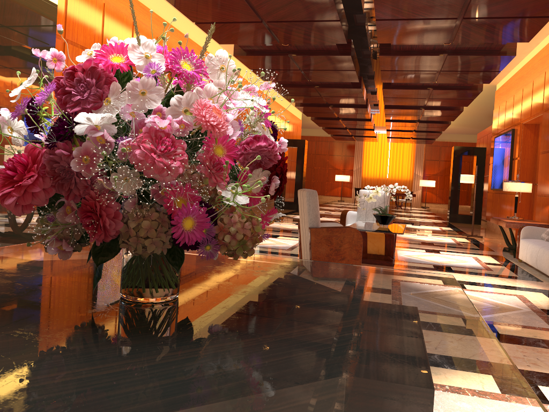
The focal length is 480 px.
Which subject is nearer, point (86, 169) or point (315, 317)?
point (86, 169)

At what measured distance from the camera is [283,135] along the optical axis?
1841cm

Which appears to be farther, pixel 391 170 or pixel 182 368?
pixel 391 170

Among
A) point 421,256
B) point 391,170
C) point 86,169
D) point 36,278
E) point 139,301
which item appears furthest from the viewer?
point 391,170

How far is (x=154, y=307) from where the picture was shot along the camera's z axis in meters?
1.08

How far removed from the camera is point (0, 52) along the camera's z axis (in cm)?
508

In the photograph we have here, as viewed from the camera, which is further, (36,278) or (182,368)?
(36,278)

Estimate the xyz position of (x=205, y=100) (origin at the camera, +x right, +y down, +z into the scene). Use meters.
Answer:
(-0.14, -0.18, 0.97)

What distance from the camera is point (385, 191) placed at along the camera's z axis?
22.0 feet

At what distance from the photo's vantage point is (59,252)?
1.04 meters

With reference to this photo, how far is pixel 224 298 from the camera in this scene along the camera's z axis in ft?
3.92

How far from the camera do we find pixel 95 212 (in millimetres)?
952

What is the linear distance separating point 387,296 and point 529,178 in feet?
35.1

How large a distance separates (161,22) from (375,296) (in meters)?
8.28

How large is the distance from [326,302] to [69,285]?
2.18 feet

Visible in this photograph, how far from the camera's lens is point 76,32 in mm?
6328

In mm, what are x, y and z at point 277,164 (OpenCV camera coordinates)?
(8, -51, 1083)

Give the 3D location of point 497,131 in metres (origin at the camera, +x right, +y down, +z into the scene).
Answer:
(6.12, -1.53, 13.01)

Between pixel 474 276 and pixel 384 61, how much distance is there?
429cm

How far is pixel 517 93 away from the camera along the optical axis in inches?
439

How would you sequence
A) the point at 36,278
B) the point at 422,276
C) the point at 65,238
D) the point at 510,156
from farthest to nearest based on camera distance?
1. the point at 510,156
2. the point at 422,276
3. the point at 36,278
4. the point at 65,238

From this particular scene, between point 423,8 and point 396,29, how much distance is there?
86 centimetres

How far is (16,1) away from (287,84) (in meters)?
7.03
